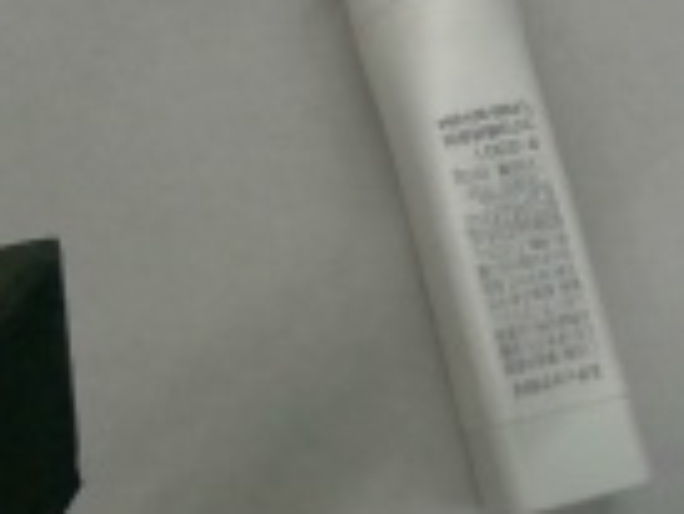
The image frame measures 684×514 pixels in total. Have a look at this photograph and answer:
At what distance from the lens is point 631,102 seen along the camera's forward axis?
0.576ft

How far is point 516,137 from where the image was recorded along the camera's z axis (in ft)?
0.481

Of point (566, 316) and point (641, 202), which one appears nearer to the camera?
point (566, 316)

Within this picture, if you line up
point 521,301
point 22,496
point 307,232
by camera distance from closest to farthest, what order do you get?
point 22,496 < point 521,301 < point 307,232

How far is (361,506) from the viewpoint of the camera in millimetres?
157

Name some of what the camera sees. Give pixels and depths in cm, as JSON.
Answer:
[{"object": "small white tube", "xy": [486, 192], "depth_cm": 14.5}]

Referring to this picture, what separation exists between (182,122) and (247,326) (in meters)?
0.034

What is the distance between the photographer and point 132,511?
0.154 metres

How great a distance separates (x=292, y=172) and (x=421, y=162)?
0.027 meters

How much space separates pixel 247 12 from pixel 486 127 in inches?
1.95

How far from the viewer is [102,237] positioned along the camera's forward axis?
0.163 metres

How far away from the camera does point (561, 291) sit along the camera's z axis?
0.469ft

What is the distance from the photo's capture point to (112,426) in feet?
0.515

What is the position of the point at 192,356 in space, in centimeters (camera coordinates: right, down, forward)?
(-2.2, 1.5, 16.0)

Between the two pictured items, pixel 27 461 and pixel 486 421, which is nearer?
pixel 27 461

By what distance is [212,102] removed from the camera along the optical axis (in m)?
0.170

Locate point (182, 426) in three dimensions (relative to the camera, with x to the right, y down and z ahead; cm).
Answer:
(-2.3, 2.4, 15.8)
